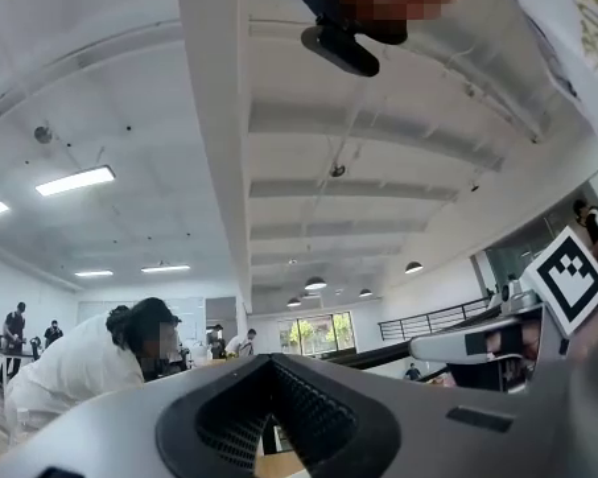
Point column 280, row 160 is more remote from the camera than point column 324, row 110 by 0.75 meters.
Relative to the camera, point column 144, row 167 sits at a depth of 2.44 meters.
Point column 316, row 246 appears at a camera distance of 5.71 meters.
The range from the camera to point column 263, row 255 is 5.72 meters.
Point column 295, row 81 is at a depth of 2.05 meters.
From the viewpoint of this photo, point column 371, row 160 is 3.54 meters away.
